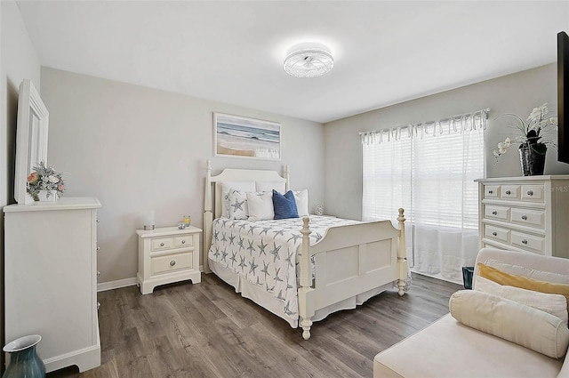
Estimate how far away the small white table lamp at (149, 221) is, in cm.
324.4
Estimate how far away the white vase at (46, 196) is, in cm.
197.1
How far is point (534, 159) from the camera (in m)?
2.443
